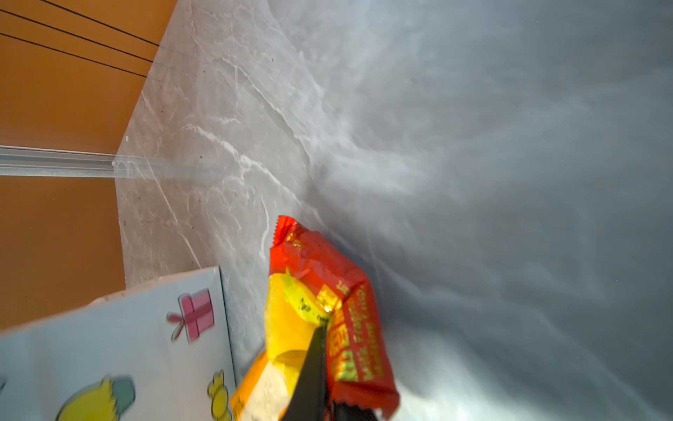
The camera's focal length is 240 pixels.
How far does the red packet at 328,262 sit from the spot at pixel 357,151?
5.1 cm
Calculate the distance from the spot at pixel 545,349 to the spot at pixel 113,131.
67.9 cm
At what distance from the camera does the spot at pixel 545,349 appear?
7.3 cm
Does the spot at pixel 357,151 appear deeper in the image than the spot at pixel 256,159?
nope
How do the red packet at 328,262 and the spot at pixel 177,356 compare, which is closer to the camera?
the red packet at 328,262
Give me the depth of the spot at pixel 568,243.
6.9 cm
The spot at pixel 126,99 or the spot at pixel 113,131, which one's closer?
the spot at pixel 126,99
